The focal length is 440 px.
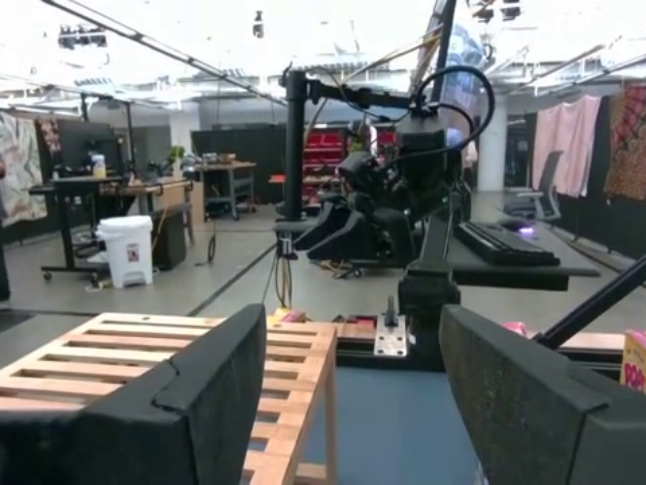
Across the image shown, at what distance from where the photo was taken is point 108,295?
3614 mm

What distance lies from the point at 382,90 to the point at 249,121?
451.9 cm

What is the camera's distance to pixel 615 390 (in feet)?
0.211

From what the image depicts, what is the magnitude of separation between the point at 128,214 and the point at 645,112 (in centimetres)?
492.4

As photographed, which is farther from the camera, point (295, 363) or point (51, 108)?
point (51, 108)

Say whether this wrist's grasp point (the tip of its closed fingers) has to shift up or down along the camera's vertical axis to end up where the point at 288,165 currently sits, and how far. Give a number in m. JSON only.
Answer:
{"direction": "up", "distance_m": 0.234}

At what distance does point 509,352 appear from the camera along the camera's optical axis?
0.078 metres

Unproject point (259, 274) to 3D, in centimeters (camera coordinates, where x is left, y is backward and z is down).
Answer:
(61.2, -415.3, 30.2)

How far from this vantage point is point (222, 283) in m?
3.897

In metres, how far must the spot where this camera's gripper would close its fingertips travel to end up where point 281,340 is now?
0.291

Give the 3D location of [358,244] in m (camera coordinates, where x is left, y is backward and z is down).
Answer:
(-0.040, -0.496, 0.002)

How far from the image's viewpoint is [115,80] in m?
5.013

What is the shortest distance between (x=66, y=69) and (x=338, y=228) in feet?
18.423

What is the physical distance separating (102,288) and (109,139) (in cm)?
141.1

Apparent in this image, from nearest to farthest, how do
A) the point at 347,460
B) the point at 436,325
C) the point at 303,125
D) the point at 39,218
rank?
the point at 347,460 → the point at 436,325 → the point at 303,125 → the point at 39,218

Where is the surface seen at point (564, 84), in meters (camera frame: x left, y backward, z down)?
(-2.660, -4.838, -1.744)

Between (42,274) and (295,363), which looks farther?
(42,274)

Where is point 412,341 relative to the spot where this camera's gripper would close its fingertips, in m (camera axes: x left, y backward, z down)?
(-0.132, -0.576, 0.135)

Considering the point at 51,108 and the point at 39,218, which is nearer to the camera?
the point at 51,108

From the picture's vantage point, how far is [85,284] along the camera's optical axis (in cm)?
391.3

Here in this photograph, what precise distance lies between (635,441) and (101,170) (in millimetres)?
4468

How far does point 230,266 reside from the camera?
4439 millimetres

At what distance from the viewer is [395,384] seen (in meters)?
0.628

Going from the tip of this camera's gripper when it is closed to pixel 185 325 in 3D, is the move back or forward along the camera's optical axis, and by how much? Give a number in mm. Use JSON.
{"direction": "forward", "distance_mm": 315}

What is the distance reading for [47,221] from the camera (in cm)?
564.1

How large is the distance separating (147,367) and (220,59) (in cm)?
523.1

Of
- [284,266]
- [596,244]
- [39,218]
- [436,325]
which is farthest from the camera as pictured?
[39,218]
